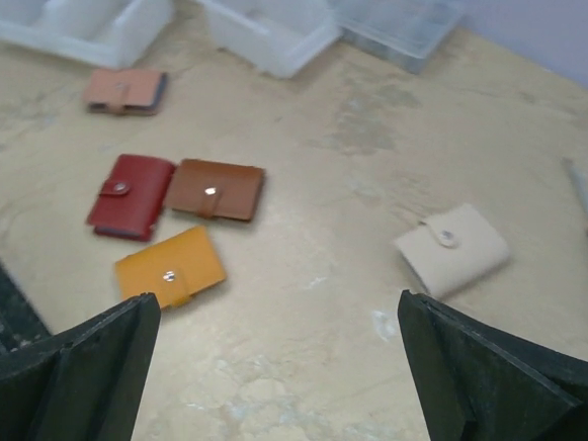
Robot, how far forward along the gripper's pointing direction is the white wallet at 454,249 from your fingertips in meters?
0.222 m
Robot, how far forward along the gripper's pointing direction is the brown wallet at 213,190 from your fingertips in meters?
0.307 m
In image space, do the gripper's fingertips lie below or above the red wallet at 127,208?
below
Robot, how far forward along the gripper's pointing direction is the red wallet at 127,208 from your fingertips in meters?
0.292 m
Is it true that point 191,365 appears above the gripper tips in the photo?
no
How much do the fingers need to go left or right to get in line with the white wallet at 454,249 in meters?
right: 0.183 m
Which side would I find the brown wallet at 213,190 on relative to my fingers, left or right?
left
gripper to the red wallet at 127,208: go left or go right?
left
